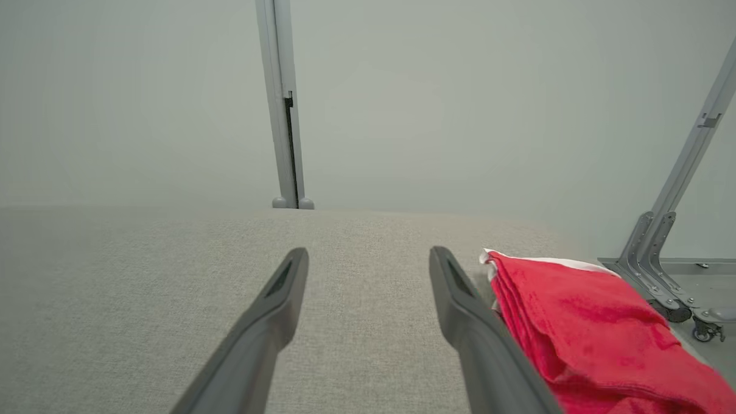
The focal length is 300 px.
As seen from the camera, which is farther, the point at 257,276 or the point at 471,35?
the point at 471,35

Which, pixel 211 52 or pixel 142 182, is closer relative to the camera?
pixel 211 52

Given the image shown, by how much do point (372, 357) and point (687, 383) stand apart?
0.205 metres

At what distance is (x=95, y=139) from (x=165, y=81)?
26.3 cm

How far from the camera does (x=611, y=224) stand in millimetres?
838

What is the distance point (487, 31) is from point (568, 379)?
68.0cm

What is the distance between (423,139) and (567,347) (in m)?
0.614

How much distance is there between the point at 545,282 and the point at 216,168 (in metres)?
0.781

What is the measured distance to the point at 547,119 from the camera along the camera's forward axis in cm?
72.0

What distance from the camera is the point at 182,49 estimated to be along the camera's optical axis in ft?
2.179

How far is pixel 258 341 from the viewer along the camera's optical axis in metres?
0.071

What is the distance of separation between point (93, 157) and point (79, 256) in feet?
2.068

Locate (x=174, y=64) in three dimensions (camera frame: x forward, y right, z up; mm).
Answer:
(678, -432, 317)

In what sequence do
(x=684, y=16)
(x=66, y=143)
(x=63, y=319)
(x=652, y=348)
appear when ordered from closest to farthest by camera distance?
(x=652, y=348)
(x=63, y=319)
(x=684, y=16)
(x=66, y=143)

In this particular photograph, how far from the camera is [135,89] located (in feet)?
2.295

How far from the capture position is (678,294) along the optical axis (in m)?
0.762

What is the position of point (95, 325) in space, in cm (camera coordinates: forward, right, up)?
(23.3, -22.7, -9.8)

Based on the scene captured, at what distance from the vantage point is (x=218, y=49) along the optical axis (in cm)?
66.5

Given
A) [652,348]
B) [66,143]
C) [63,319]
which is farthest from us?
[66,143]

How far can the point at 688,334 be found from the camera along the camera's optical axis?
2.299 ft

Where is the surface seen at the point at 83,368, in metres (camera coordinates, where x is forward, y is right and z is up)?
(0.199, -0.208, -0.117)

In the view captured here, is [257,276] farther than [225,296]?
Yes

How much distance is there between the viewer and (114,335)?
22.5 centimetres
